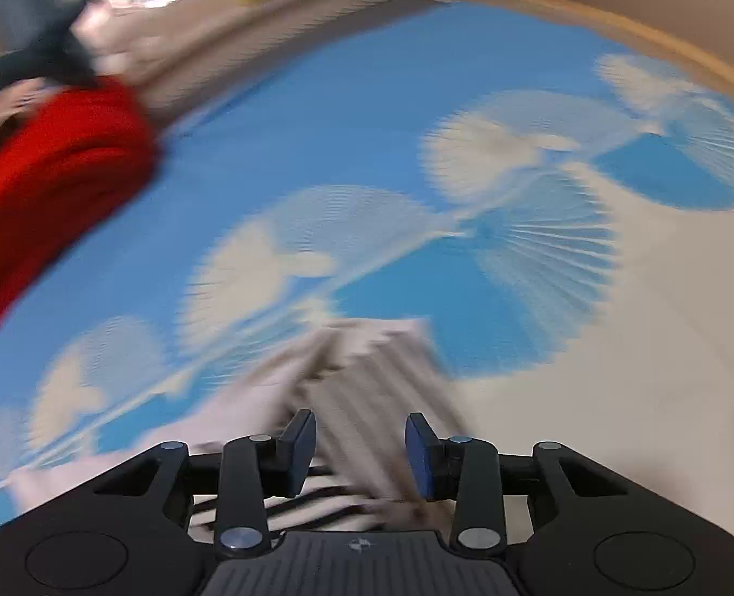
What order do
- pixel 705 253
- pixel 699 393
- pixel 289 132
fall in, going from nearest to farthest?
pixel 699 393 < pixel 705 253 < pixel 289 132

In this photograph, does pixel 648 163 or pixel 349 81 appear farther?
pixel 349 81

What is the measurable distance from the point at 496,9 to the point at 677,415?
2.815 ft

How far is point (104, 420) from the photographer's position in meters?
0.339

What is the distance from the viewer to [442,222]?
1.151 ft

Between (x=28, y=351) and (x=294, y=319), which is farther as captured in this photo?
(x=28, y=351)

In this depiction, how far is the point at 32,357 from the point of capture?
1.523 ft

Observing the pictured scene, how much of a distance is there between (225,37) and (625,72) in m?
0.967

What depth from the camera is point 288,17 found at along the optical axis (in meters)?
0.922

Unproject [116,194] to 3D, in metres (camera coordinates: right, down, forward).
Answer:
(-0.447, -0.194, 0.610)

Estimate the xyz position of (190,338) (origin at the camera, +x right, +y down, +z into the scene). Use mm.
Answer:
(-172, 37, 366)

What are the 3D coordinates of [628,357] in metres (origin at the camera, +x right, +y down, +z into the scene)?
(0.175, 0.037, 0.228)

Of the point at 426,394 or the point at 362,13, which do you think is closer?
the point at 426,394

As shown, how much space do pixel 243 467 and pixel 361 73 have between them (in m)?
0.689

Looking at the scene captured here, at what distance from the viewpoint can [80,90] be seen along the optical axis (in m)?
0.600

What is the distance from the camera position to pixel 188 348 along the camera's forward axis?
35.9 centimetres

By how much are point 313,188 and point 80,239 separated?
0.523 meters

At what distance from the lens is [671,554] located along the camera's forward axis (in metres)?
0.041

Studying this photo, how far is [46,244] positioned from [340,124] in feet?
1.920

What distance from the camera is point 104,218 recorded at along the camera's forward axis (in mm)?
625

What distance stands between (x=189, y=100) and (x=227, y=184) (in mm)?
558

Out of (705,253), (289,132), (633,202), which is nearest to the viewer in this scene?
(705,253)

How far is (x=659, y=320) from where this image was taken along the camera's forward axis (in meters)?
0.233
